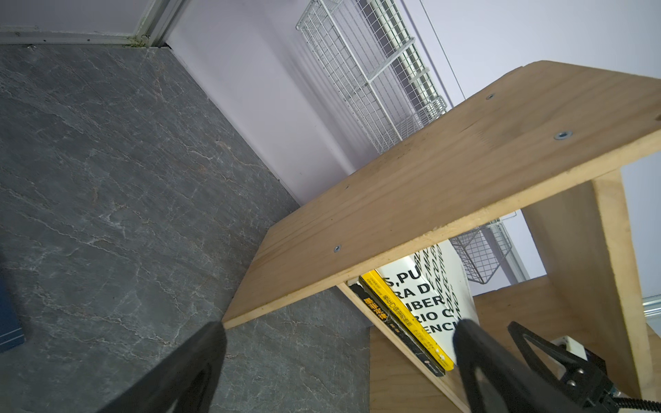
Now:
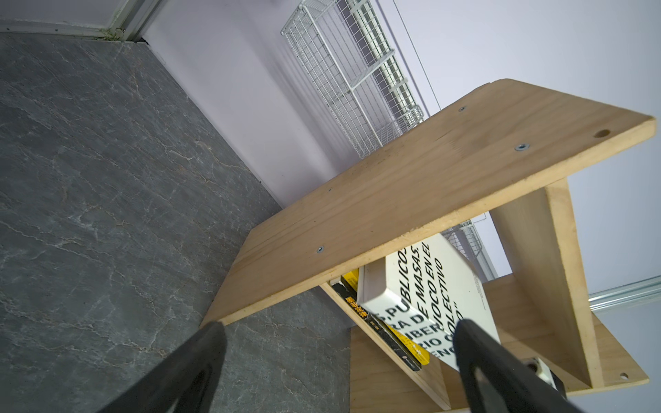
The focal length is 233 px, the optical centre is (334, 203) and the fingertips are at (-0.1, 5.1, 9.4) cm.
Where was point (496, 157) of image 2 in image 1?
[532, 148]
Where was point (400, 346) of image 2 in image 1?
[422, 350]
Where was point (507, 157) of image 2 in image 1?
[545, 147]
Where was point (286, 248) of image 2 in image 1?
[303, 246]
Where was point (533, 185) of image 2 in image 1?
[577, 178]
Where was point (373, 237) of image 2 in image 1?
[392, 237]
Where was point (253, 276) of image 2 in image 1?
[271, 274]
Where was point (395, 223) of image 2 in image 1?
[416, 222]
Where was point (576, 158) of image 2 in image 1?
[633, 145]
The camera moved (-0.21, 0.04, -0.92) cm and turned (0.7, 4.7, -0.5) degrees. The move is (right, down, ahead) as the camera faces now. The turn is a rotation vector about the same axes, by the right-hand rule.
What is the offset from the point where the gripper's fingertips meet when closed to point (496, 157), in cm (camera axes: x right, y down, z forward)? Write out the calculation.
Same point in image 1: (532, 148)
Lens distortion: small
Corrected for the turn = (532, 148) rotated by (-0.7, -4.7, 0.5) degrees = (501, 156)
Parallax in x = 501 - 496 = 5 px, too small to triangulate
Estimated depth ≈ 20.7 cm
Right of the camera ≈ 14.4 cm
Down from the camera ≈ -3.8 cm
Offset = (right, down, depth) - fingertips = (14.4, -3.8, 20.7) - (-0.1, 5.1, 9.4) = (14.5, -8.9, 11.3) cm
Would closing now pinch that exact spot? no
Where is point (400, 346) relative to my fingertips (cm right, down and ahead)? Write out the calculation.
Same point in image 1: (422, 350)
Lens distortion: small
Corrected for the turn = (422, 350) rotated by (-0.7, -4.7, 0.5) degrees = (400, 351)
Parallax in y = 351 - 346 = 5 px, too small to triangulate
Estimated depth ≈ 30.1 cm
Right of the camera ≈ 8.6 cm
Down from the camera ≈ 17.3 cm
Offset = (right, down, depth) - fingertips = (8.6, 17.3, 30.1) - (-0.1, 5.1, 9.4) = (8.7, 12.2, 20.7) cm
Would closing now pinch that exact spot? no
